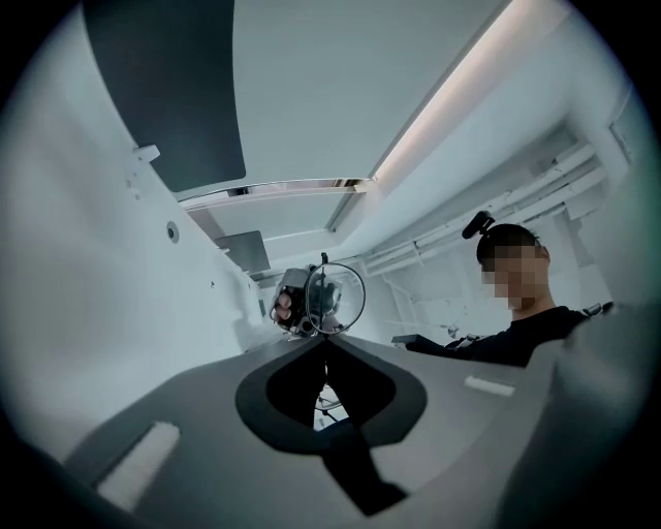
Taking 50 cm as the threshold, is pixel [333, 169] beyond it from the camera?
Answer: Yes
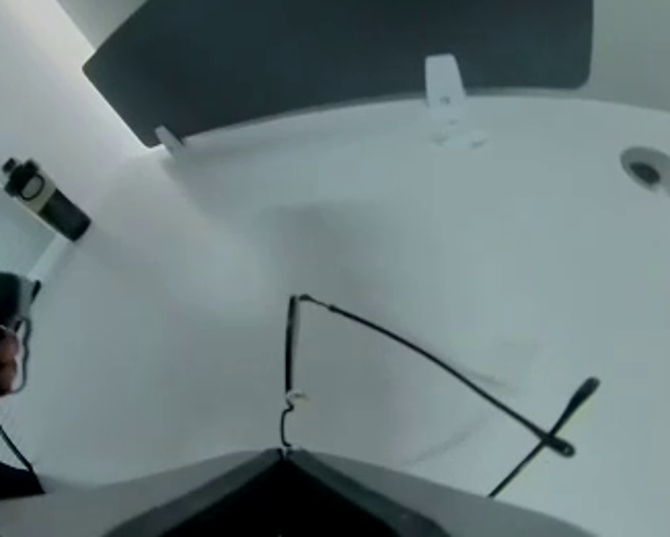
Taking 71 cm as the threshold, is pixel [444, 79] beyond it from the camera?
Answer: No
